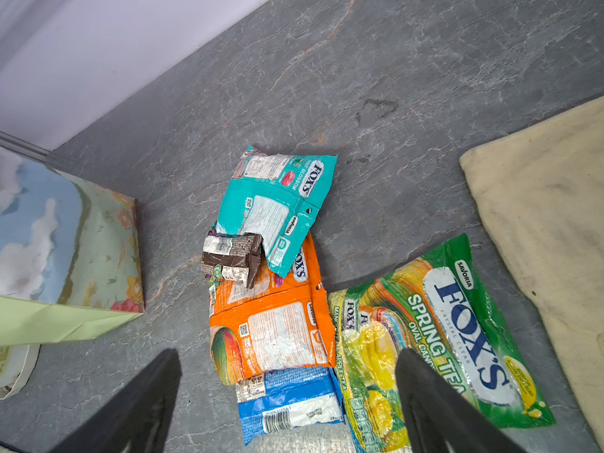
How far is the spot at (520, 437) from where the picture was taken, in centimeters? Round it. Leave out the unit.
21
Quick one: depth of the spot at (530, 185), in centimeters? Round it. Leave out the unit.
23
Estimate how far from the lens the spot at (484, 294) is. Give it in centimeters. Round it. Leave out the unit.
21
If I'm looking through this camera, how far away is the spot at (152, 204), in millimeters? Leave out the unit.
442
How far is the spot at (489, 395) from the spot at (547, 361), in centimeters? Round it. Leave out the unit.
6
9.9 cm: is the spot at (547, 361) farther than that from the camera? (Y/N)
Y.
